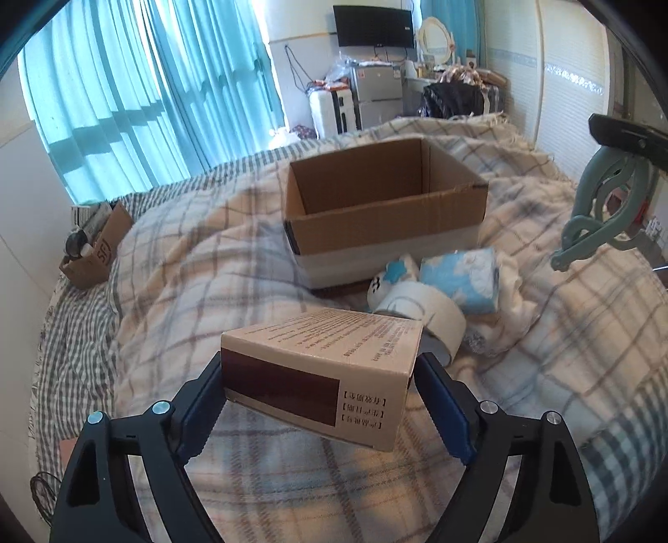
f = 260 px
1. In the actual world, the bed @ <209, 293> is how far from the open cardboard box @ <386, 209>, in inches? Roughly is fine. Number only.
8
2. In the actual world, the surface at <136, 305> is how far from the surface at <302, 381>, in inches? Roughly is fine. Number only.
13
3. In the actual world, the surface at <359, 480> is how far from the surface at <282, 340>, in inches? Roughly is fine. Number only.
4
4. In the actual world, the surface at <268, 112> is how far from the surface at <273, 107>, in inches? Roughly is fine. Number only.
2
5. How far is the surface at <302, 381> from where the picture was taken, in inches? Roughly is fine. Number only.
3
6. How far off is the bed @ <209, 293> from whoever took this picture, in inches? Roughly is fine. Number only.
10
7. Give the depth of the surface at <282, 340> relative to the camera. I need it in inches. Roughly is fine. Number only.
4
